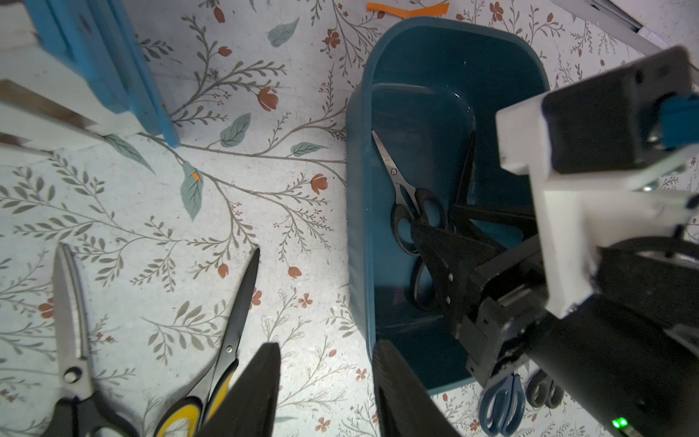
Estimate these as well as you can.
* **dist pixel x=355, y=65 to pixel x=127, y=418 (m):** 0.319
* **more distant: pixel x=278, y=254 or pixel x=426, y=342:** pixel x=426, y=342
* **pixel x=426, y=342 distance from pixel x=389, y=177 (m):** 0.157
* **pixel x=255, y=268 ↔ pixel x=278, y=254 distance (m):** 0.022
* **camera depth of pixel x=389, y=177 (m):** 0.229
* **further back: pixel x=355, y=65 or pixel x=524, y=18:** pixel x=524, y=18
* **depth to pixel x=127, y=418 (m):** 0.182
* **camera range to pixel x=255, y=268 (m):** 0.200
